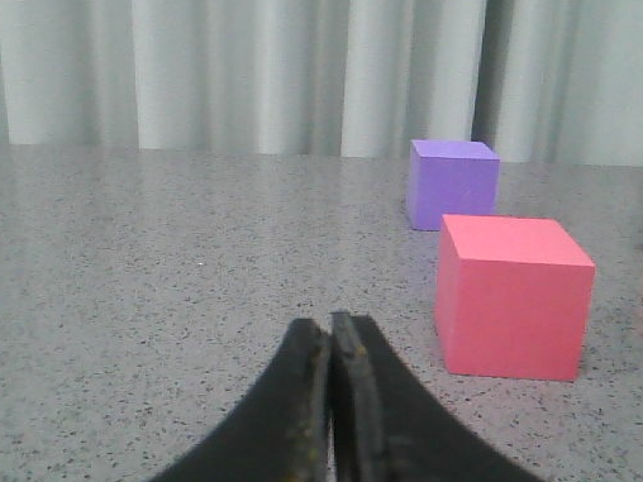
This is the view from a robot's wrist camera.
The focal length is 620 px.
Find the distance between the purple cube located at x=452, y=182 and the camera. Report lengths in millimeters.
471 mm
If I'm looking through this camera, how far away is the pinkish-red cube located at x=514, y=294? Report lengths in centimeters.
28 cm
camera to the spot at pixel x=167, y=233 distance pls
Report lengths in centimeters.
46 cm
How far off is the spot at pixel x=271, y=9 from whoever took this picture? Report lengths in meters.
0.65 m
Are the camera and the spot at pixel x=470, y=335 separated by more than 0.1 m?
yes
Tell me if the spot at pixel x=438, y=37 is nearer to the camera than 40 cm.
no
